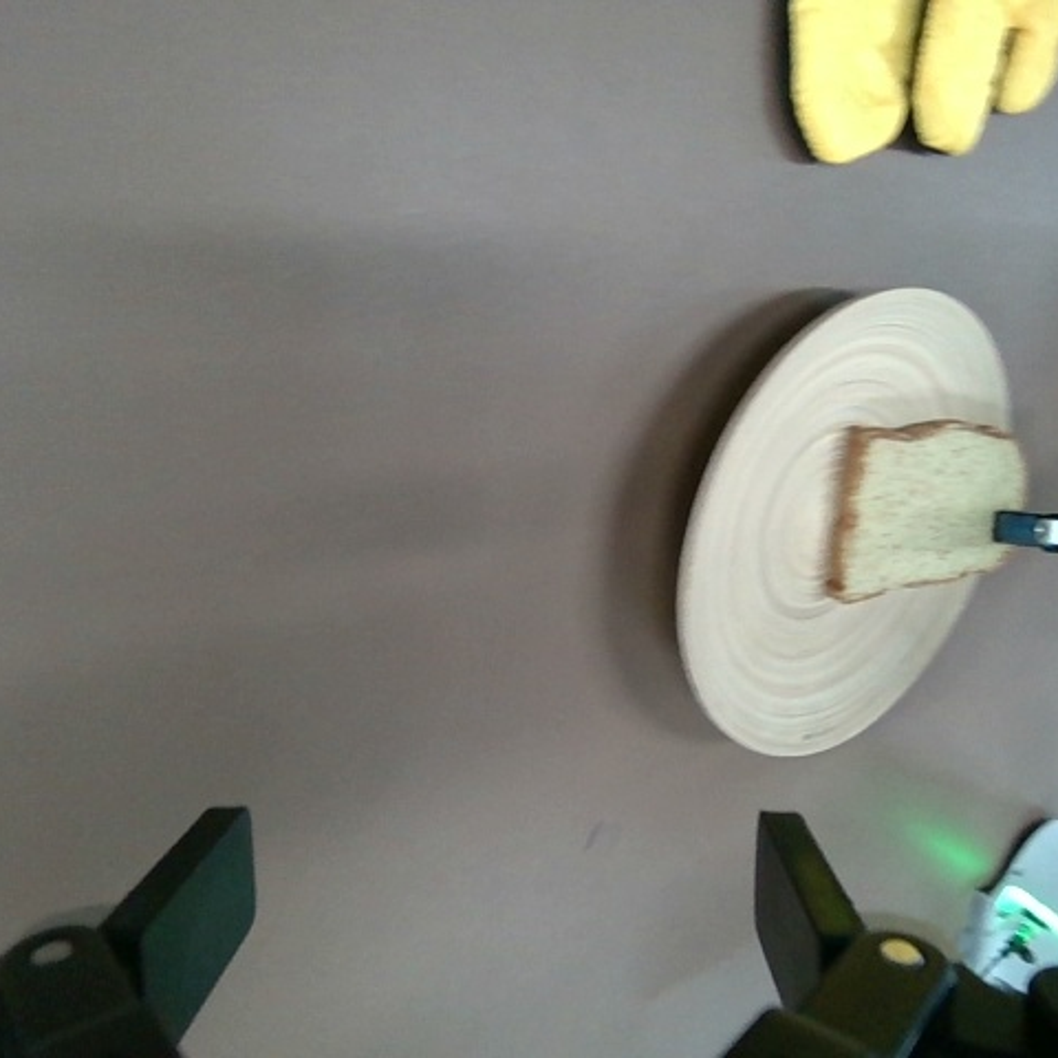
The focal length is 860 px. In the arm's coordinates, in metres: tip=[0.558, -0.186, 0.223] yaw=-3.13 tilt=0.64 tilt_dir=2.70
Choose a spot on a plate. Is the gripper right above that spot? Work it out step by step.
Plate: pixel (794, 640)
Going straight down, the gripper lands at: (217, 540)
Gap right in the image: about 0.338 m
Gap up in the image: about -0.142 m
Image right, in the arm's axes = (cos(yaw), sin(yaw)) = (cos(-3.13), sin(-3.13)) = (-1.000, -0.012)
Image up, in the arm's axes = (-sin(yaw), cos(yaw)) = (0.012, -1.000)
Move = gap right * image right + gap up * image up = 0.338 * (-1.000, -0.012) + (-0.142) * (0.012, -1.000) = (-0.340, 0.138) m
Target = tip + move = (0.558, -0.186) + (-0.340, 0.138) = (0.218, -0.048) m
Distance to move = sqrt((-0.340)^2 + 0.138^2) = 0.367 m
Lined up (within 0.02 m)? 0.367 >= 0.02, so no
